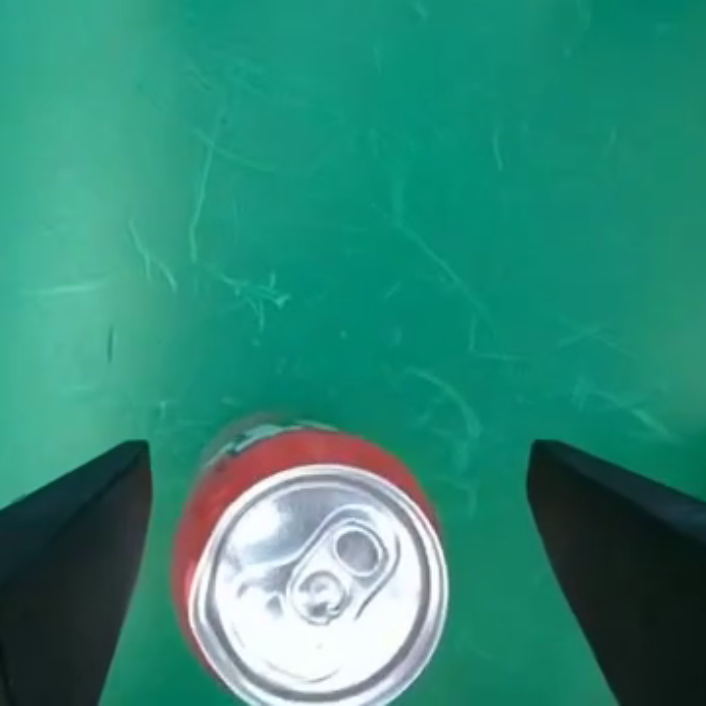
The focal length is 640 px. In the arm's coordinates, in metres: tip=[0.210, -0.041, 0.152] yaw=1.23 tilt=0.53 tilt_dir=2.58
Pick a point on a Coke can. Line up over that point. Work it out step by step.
Coke can: at (308, 559)
Where the gripper would land: (308, 469)
Error right in the picture ~ 0.001 m
Error up in the picture ~ -0.020 m
Picture right, in the arm's axes = (cos(yaw), sin(yaw)) = (cos(1.23), sin(1.23)) = (0.334, 0.942)
Picture up, in the arm's axes = (-sin(yaw), cos(yaw)) = (-0.942, 0.334)
Move = error right * picture right + error up * picture up = 0.001 * (0.334, 0.942) + (-0.020) * (-0.942, 0.334) = (0.019, -0.006) m
Target = tip + move = (0.210, -0.041) + (0.019, -0.006) = (0.229, -0.047) m
Length of the move = sqrt(0.019**2 + (-0.006)**2) = 0.01992 m
Lined up before the move (within 0.02 m)? 0.01992 < 0.02, so yes
